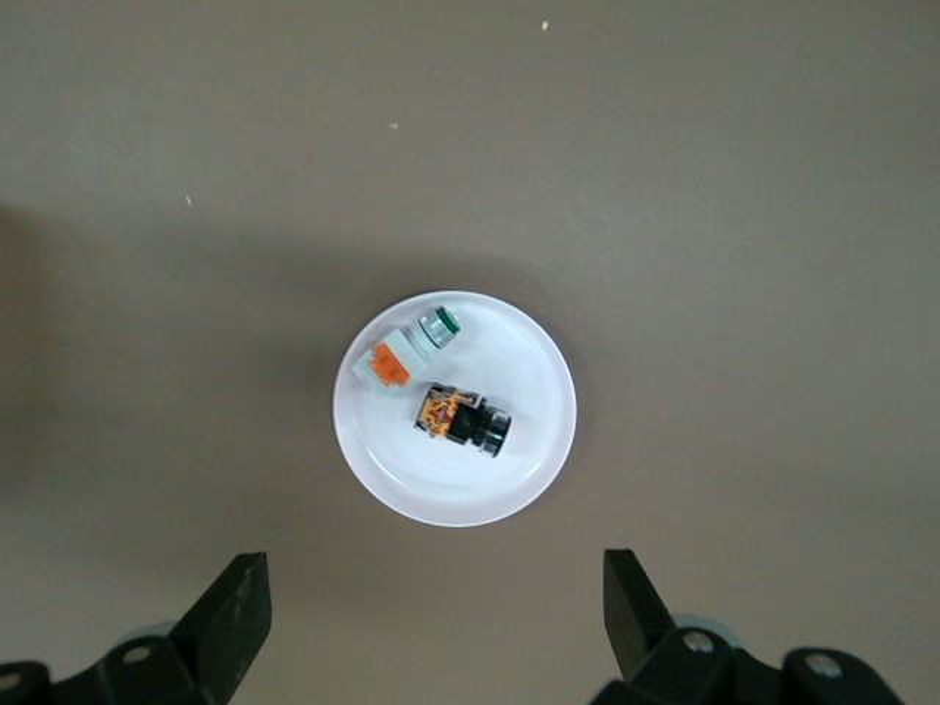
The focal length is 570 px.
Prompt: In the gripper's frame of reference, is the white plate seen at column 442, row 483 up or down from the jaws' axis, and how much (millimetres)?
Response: 77 millimetres down

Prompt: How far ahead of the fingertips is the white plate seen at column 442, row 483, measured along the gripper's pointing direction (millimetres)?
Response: roughly 285 millimetres

